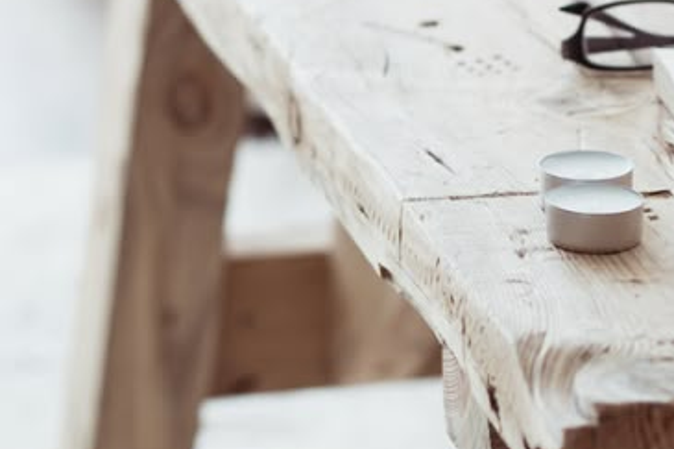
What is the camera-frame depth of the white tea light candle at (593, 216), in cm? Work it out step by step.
Edges: (545, 220), (643, 220)
Physical span parallel to the image plane ≈ 4.0 cm
Span in the image = 643 - 545 = 98 px
Focal length ≈ 5110 px
Depth = focal length · physical span / span in the image = 5110 · 4.0 / 98 = 208.6 cm
